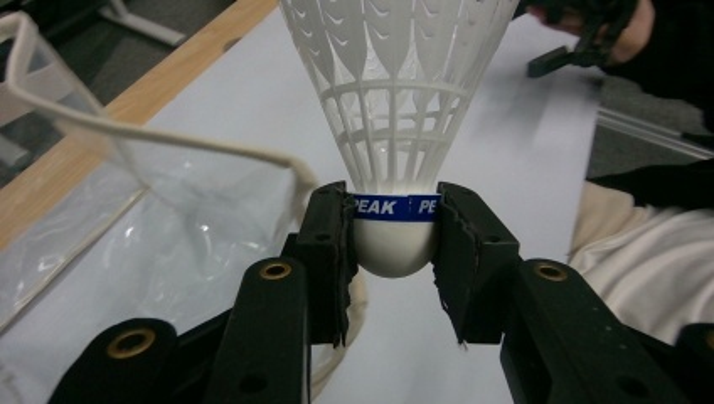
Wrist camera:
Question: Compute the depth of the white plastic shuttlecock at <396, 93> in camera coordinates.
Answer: Its depth is about 8.0 cm.

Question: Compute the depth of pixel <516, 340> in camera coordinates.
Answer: Its depth is about 7.2 cm.

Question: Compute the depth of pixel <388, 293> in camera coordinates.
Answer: Its depth is about 33.4 cm.

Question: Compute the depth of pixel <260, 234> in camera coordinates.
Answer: Its depth is about 36.6 cm.

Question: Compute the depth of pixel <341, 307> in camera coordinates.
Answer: Its depth is about 8.0 cm.

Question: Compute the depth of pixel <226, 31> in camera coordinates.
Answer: Its depth is about 58.5 cm.

